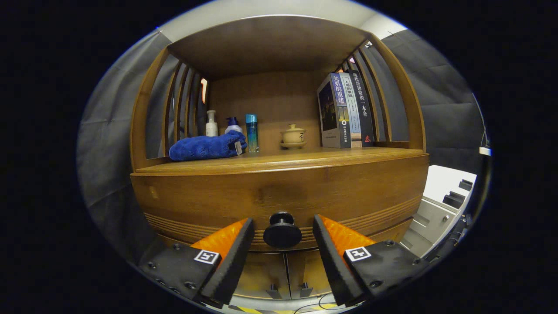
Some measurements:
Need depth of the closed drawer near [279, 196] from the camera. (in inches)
6.3 in from the camera.
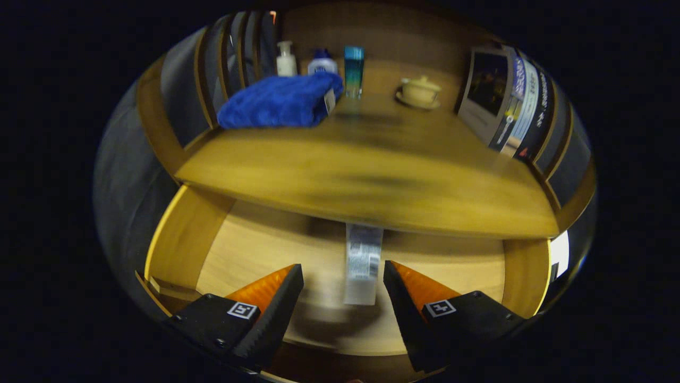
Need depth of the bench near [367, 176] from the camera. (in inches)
5.8 in from the camera.
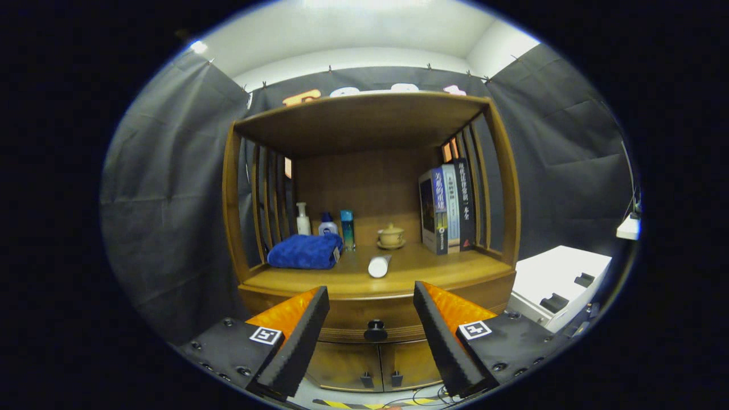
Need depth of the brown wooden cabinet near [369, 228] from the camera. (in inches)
25.3 in from the camera.
